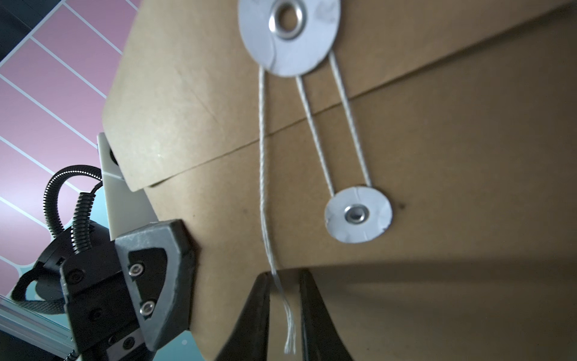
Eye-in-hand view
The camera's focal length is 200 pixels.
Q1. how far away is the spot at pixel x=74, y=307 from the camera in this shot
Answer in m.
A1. The spot at pixel x=74, y=307 sits about 0.112 metres away.

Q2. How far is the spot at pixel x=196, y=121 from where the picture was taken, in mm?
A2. The spot at pixel x=196, y=121 sits about 65 millimetres away.

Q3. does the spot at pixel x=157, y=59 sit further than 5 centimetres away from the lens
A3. Yes.

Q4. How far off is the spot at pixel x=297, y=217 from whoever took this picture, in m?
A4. 0.066 metres, roughly.

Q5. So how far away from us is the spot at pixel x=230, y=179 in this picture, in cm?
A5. Looks like 6.9 centimetres.

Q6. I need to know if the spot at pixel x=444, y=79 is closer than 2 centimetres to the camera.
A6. No.

